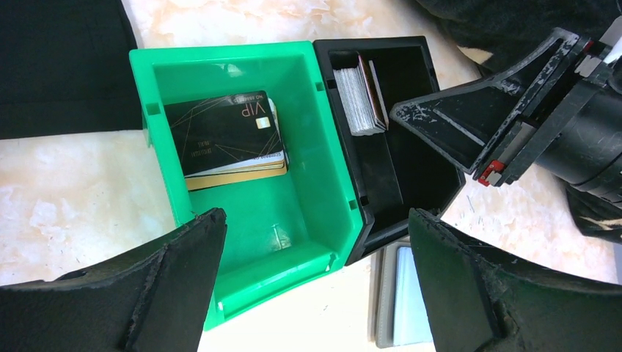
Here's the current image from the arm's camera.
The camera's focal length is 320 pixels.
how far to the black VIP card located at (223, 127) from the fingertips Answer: 13 cm
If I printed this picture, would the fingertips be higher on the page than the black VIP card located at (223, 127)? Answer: no
